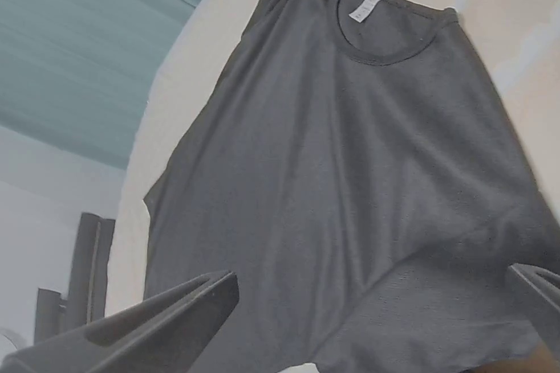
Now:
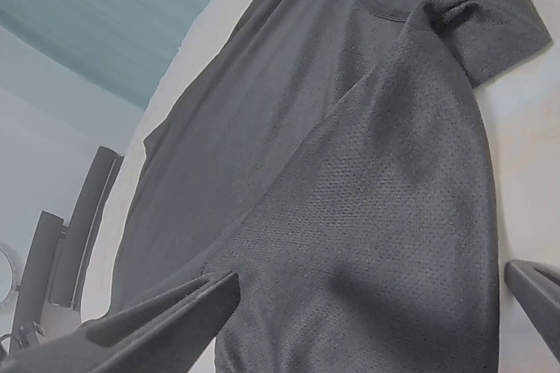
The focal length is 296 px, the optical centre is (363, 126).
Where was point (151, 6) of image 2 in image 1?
[110, 63]
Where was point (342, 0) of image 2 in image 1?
[323, 48]
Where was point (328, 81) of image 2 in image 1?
[330, 119]
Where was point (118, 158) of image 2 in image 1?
[105, 221]
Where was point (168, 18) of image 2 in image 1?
[129, 73]
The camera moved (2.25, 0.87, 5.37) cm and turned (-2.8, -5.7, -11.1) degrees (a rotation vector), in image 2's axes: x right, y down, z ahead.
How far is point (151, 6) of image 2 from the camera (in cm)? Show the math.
Match in image 1: (110, 63)
Lens distortion: too large to triangulate
Depth by eye ≈ 160.6 cm
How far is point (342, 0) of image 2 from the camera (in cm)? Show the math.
Match in image 1: (323, 48)
Lens distortion: too large to triangulate
Depth by eye ≈ 23.5 cm
